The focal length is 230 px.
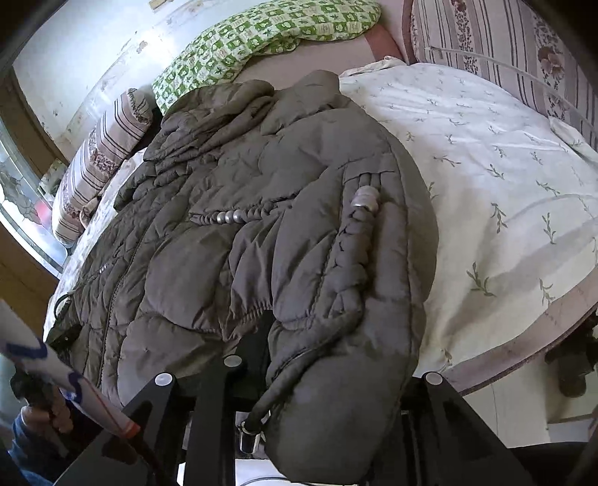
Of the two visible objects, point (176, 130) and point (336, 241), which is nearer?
point (336, 241)

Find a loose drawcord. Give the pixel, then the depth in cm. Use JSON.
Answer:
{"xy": [277, 389], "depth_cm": 6.6}

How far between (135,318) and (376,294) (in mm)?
163

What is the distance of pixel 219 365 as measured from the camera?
74mm

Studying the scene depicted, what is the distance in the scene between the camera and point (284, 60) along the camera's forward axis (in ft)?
1.592

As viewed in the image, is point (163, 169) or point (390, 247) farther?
point (163, 169)

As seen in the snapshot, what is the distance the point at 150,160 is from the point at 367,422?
0.454 meters

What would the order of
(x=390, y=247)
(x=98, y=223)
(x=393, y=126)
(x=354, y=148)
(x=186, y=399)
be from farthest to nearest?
(x=98, y=223) > (x=393, y=126) > (x=354, y=148) > (x=390, y=247) > (x=186, y=399)

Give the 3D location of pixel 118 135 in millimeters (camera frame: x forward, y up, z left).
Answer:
(581, 460, 667)

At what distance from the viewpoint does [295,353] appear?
7.3 centimetres

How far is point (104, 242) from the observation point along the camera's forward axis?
1.017ft

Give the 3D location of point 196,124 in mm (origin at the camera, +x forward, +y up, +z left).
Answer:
(286, 204, 151)

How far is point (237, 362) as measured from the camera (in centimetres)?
7.6

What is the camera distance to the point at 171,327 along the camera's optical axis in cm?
11.9

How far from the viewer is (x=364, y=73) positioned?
447mm

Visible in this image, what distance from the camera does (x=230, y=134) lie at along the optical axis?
0.288 meters

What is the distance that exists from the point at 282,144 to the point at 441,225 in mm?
159

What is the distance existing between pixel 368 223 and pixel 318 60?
2.210 ft
